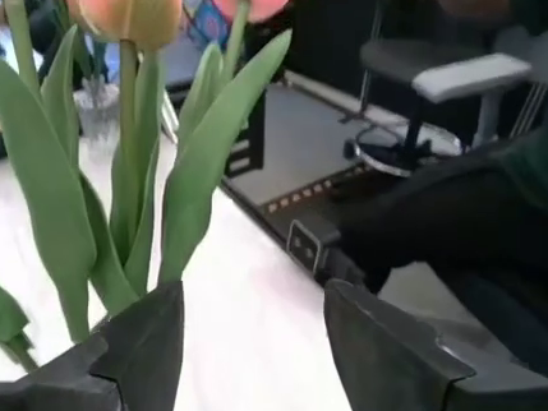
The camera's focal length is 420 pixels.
Input: Robot, how far up or down in your own frame do you need to shift to line up with the leaf located at 196,174? Round it.
Output: 1 inch up
